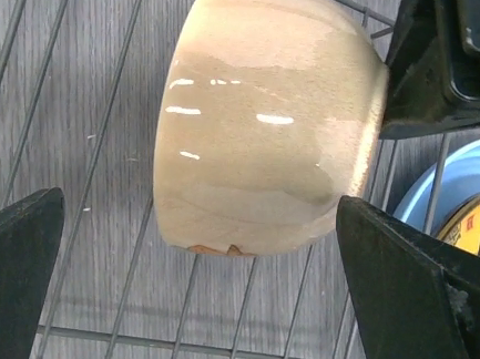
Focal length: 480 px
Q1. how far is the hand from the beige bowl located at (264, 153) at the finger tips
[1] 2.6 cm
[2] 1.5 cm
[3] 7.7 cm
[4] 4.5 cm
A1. [1] 2.6 cm

